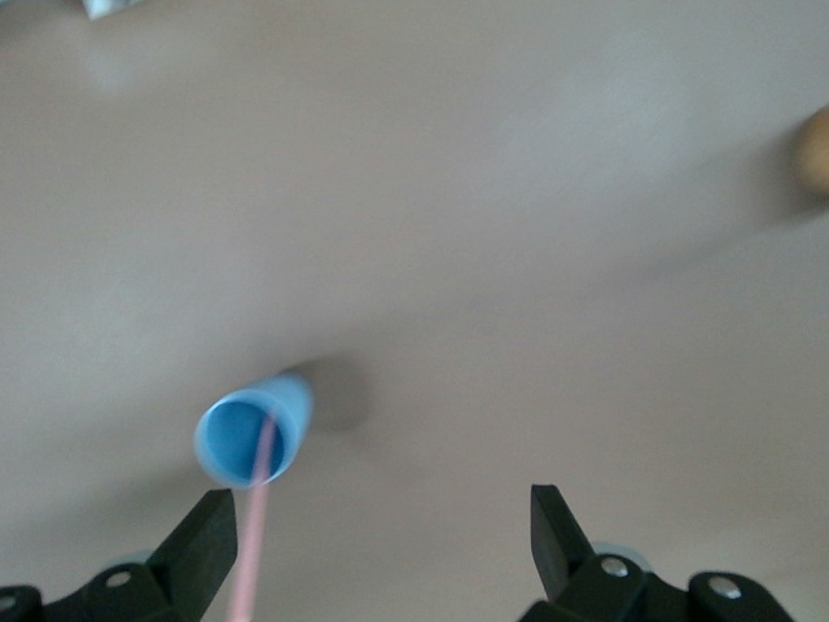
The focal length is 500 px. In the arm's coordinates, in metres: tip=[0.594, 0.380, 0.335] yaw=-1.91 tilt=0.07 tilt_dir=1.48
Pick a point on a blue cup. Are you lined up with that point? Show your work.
Blue cup: pixel (253, 430)
Where the gripper would land: (427, 328)
Error right in the picture ≈ -0.172 m
Error up in the picture ≈ -0.098 m
Picture right, in the arm's axes = (cos(yaw), sin(yaw)) = (cos(-1.91), sin(-1.91)) = (-0.333, -0.943)
Picture up, in the arm's axes = (-sin(yaw), cos(yaw)) = (0.943, -0.333)
Move = error right * picture right + error up * picture up = -0.172 * (-0.333, -0.943) + (-0.098) * (0.943, -0.333) = (-0.035, 0.195) m
New position = tip + move = (0.594, 0.380) + (-0.035, 0.195) = (0.559, 0.575) m
Distance to move = sqrt((-0.035)^2 + 0.195^2) = 0.198 m
Lined up (within 0.02 m)? 0.198 >= 0.02, so no
